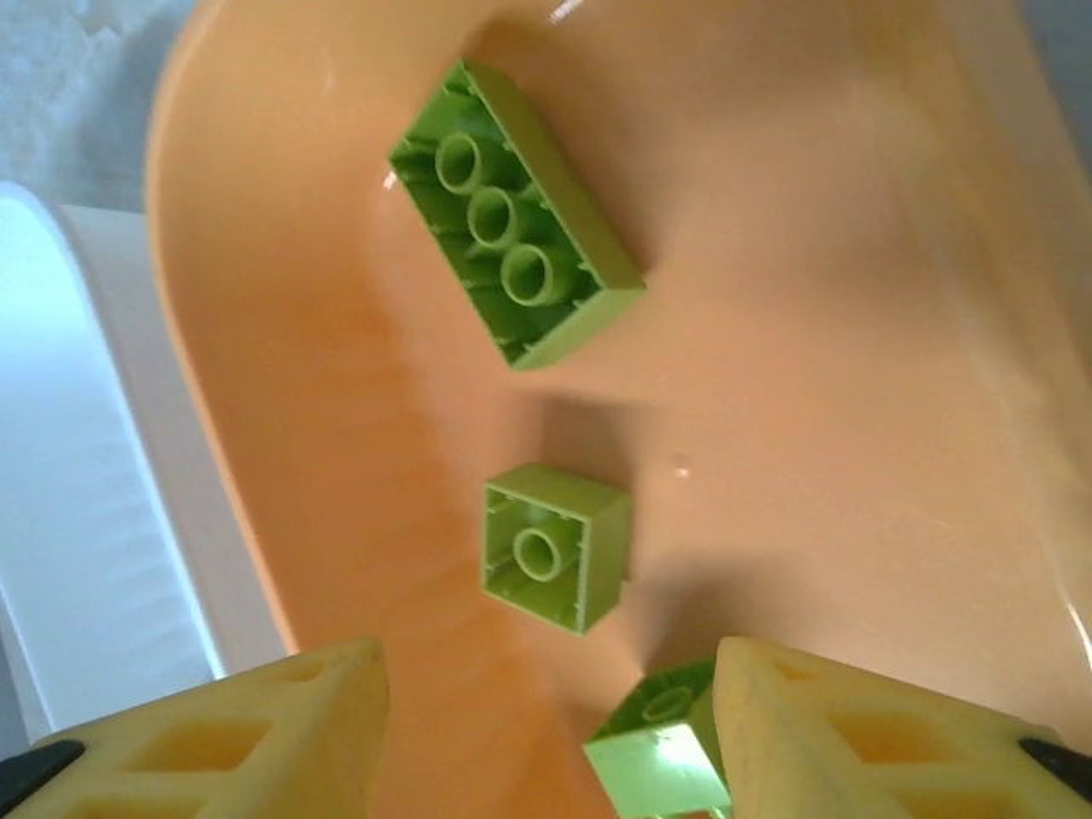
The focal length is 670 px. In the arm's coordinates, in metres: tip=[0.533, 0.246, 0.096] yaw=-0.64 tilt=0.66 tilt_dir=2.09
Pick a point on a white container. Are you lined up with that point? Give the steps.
White container: pixel (133, 601)
Going straight down, the gripper lands at: (739, 517)
Offset right in the image ≈ -0.267 m
Offset up in the image ≈ -0.090 m
Image right, in the arm's axes = (cos(yaw), sin(yaw)) = (cos(-0.64), sin(-0.64)) = (0.802, -0.597)
Image up, in the arm's axes = (-sin(yaw), cos(yaw)) = (0.597, 0.802)
Move = offset right × image right + offset up × image up = -0.267 × (0.802, -0.597) + (-0.090) × (0.597, 0.802) = (-0.268, 0.087) m
New position = tip + move = (0.533, 0.246) + (-0.268, 0.087) = (0.265, 0.333) m
Distance to move = √((-0.268)² + 0.087²) = 0.282 m
Lined up (within 0.02 m)? 0.282 ≥ 0.02, so no
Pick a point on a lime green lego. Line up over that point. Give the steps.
Lime green lego: pixel (548, 277)
Going straight down, the gripper lands at: (739, 517)
Offset right in the image ≈ -0.035 m
Offset up in the image ≈ 0.054 m
Image right, in the arm's axes = (cos(yaw), sin(yaw)) = (cos(-0.64), sin(-0.64)) = (0.802, -0.597)
Image up, in the arm's axes = (-sin(yaw), cos(yaw)) = (0.597, 0.802)
Move = offset right × image right + offset up × image up = -0.035 × (0.802, -0.597) + 0.054 × (0.597, 0.802) = (0.004, 0.064) m
New position = tip + move = (0.533, 0.246) + (0.004, 0.064) = (0.537, 0.310) m
Distance to move = √(0.004² + 0.064²) = 0.064 m
Already lined up (within 0.02 m)? 0.064 ≥ 0.02, so no
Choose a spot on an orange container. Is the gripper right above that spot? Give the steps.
Orange container: pixel (836, 405)
Going straight down, the gripper lands at: (739, 517)
Offset right in the image ≈ 0.019 m
Offset up in the image ≈ 0.028 m
Image right, in the arm's axes = (cos(yaw), sin(yaw)) = (cos(-0.64), sin(-0.64)) = (0.802, -0.597)
Image up, in the arm's axes = (-sin(yaw), cos(yaw)) = (0.597, 0.802)
Move = offset right × image right + offset up × image up = 0.019 × (0.802, -0.597) + 0.028 × (0.597, 0.802) = (0.032, 0.011) m
New position = tip + move = (0.533, 0.246) + (0.032, 0.011) = (0.565, 0.257) m
Distance to move = √(0.032² + 0.011²) = 0.034 m
Lined up (within 0.02 m)? 0.034 ≥ 0.02, so no
